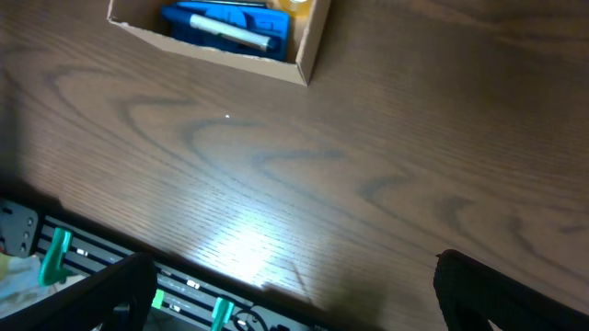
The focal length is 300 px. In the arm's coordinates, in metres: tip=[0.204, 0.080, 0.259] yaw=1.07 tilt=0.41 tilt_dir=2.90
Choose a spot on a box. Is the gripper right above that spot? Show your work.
Box: at (133, 14)
Where the gripper would land: (317, 184)
Error right in the image ≈ -0.188 m
Error up in the image ≈ 0.181 m
Image right, in the arm's axes = (cos(yaw), sin(yaw)) = (cos(1.07), sin(1.07)) = (0.480, 0.877)
Image up, in the arm's axes = (-sin(yaw), cos(yaw)) = (-0.877, 0.480)
Move = error right × image right + error up × image up = -0.188 × (0.480, 0.877) + 0.181 × (-0.877, 0.480) = (-0.249, -0.078) m
New position = tip + move = (0.204, 0.080) + (-0.249, -0.078) = (-0.045, 0.002) m
Distance to move = √((-0.249)² + (-0.078)²) = 0.261 m
Lined up (within 0.02 m)? 0.261 ≥ 0.02, so no
